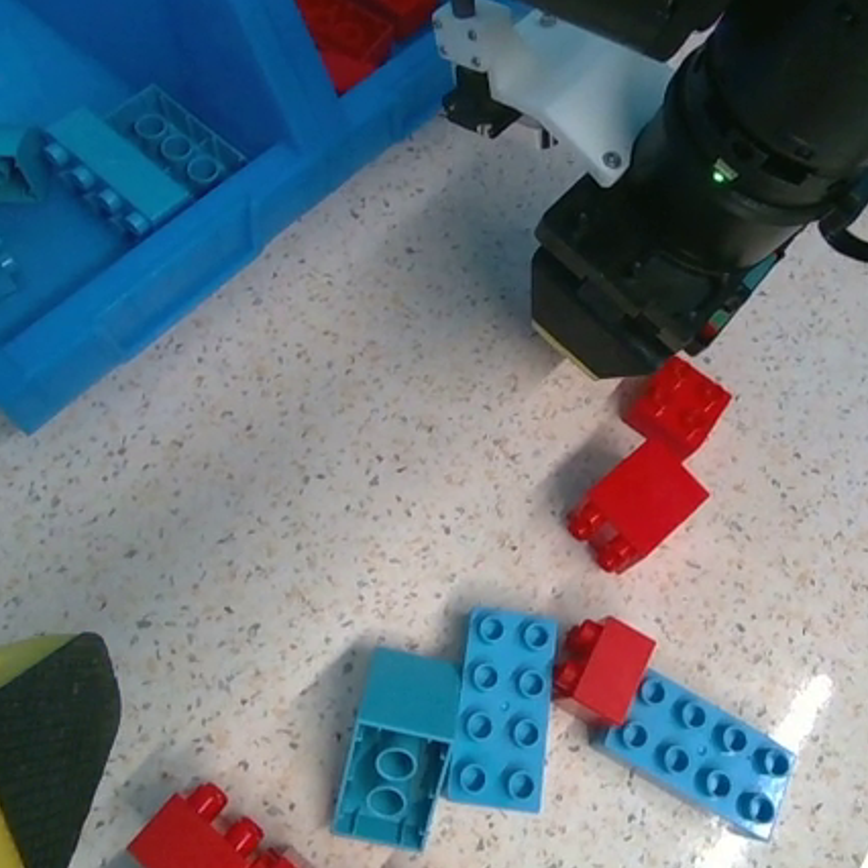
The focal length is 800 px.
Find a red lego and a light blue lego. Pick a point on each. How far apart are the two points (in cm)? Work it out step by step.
Red lego: at (651, 494), depth ≈ 29.8 cm
Light blue lego: at (681, 742), depth ≈ 27.5 cm
Difference in the image plane ≈ 8.4 cm
Depth difference = 29.8 − 27.5 = 2.3 cm
Straight-line distance = √(difference in the image plane² + depth difference²) = √(8.4² + 2.3²) = 8.7 cm
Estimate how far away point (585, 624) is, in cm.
28.0
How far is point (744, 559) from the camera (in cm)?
32.6
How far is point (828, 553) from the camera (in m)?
0.333
